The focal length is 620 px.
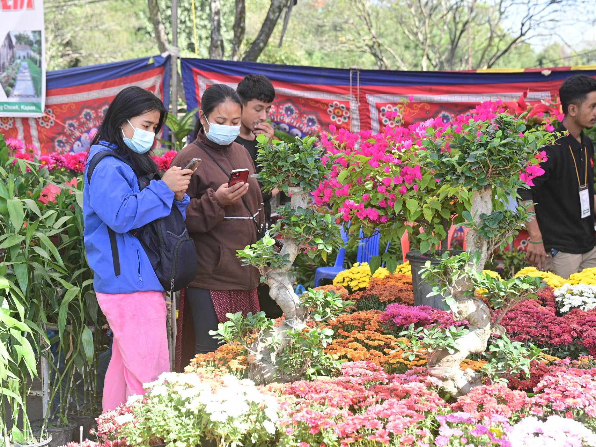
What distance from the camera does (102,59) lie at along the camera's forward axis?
71.5 ft

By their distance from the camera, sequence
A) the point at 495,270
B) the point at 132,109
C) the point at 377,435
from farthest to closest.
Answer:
1. the point at 495,270
2. the point at 132,109
3. the point at 377,435

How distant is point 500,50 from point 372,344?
80.0ft

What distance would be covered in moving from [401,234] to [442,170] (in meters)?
0.68

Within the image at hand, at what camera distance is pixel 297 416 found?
1.84m

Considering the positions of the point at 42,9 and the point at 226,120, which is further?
the point at 42,9

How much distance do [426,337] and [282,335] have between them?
0.55 m

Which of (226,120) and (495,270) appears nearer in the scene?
(226,120)

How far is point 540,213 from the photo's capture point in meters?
4.06

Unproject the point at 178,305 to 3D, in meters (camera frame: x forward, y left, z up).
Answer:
(3.22, 0.62, -0.43)

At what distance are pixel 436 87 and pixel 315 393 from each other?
438 cm

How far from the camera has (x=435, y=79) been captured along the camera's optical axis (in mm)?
5804

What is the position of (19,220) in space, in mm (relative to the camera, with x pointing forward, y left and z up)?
(2796, 1262, 15)

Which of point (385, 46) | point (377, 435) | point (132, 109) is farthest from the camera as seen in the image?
point (385, 46)

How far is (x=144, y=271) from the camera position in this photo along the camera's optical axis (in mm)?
2576

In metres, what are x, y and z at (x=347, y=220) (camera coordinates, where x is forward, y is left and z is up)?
(3.09, -0.25, 0.02)

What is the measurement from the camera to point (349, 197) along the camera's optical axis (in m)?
3.18

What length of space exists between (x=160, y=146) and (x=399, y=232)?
407cm

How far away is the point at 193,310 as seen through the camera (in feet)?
9.68

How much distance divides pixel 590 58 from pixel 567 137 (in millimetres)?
21602

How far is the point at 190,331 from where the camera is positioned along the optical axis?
3161mm

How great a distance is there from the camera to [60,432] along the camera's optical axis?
2.98 m

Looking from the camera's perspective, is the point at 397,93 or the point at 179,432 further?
the point at 397,93
